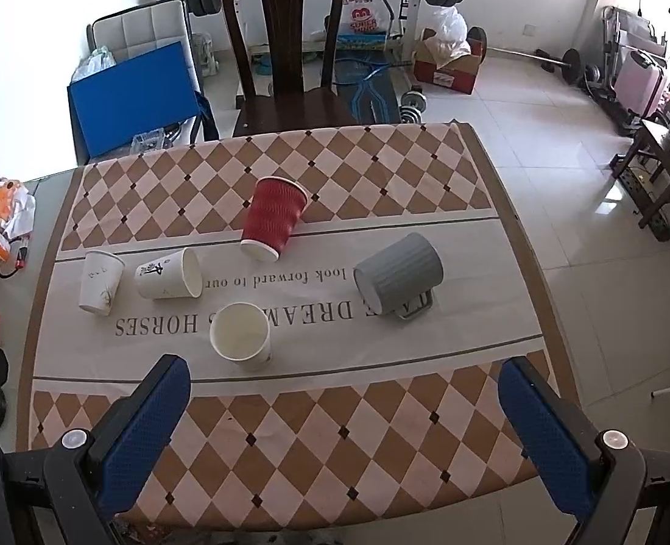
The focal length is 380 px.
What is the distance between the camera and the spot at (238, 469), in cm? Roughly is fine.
43 centimeters
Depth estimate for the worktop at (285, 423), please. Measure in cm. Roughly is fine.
47 centimeters
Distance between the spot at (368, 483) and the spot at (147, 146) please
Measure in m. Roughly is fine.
1.19 meters
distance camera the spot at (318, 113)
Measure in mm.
1274 millimeters
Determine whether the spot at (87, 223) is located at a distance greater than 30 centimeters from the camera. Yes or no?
yes
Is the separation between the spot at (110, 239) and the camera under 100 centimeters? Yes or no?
yes
